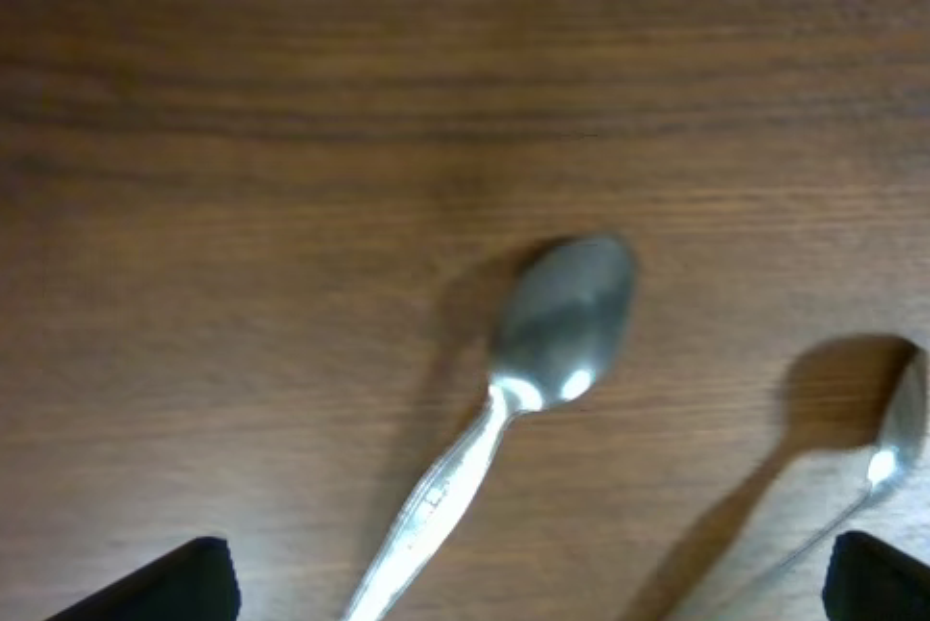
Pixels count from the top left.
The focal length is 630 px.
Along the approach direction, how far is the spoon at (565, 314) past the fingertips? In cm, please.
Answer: around 6.4 centimetres
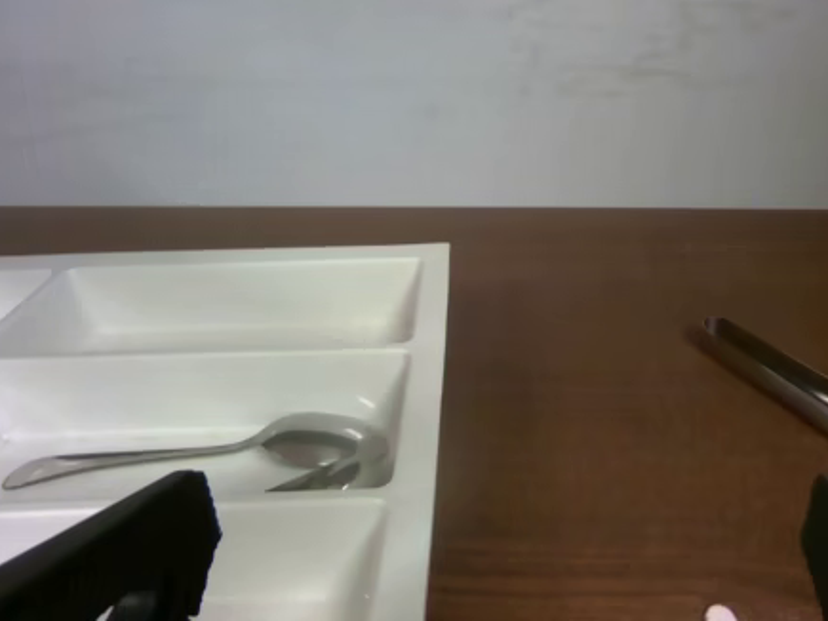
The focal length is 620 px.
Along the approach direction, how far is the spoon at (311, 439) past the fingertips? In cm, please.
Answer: around 19.1 centimetres
